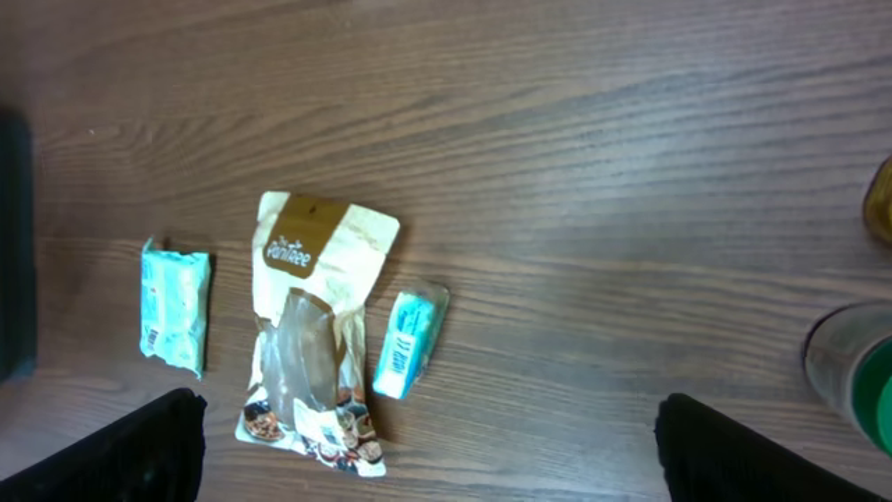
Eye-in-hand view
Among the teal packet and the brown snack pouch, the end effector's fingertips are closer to the brown snack pouch.
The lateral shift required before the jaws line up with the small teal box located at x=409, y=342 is 2.3 centimeters left.
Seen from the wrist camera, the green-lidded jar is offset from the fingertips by 19.0 centimeters right.
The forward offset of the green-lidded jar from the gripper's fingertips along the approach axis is 9.2 centimeters.
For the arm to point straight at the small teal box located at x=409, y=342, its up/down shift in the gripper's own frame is 11.4 centimeters down.
